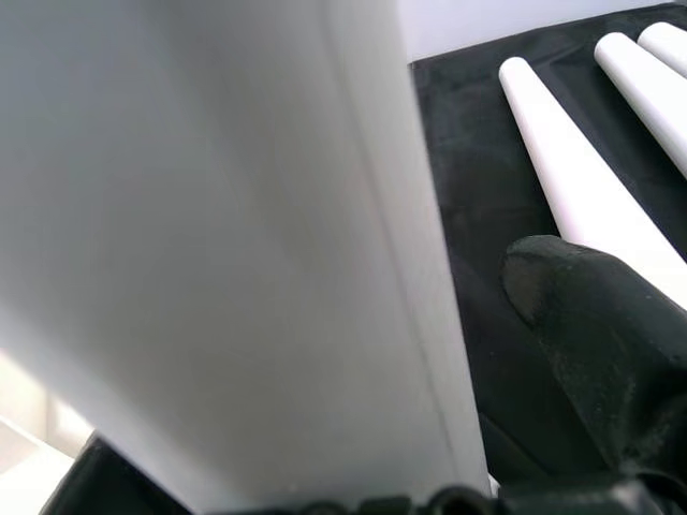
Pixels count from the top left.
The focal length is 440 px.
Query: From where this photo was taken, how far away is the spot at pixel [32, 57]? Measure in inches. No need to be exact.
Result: 2 inches
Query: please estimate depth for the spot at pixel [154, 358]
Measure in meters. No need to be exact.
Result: 0.07 meters
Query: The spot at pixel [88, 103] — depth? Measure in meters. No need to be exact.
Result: 0.05 meters
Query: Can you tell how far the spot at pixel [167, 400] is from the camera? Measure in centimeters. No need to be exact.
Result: 7 centimeters
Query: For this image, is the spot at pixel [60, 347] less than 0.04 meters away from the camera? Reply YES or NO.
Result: NO
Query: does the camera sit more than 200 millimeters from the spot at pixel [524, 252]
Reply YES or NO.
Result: NO
